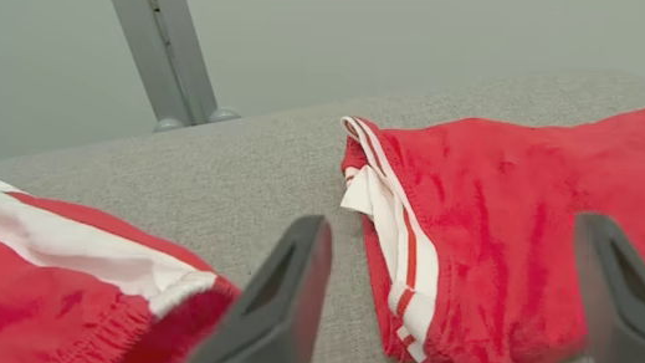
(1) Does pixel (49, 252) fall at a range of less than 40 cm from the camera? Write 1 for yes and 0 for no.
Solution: 1
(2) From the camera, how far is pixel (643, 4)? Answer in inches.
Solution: 27.4 in
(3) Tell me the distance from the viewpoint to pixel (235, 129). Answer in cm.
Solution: 43.6 cm
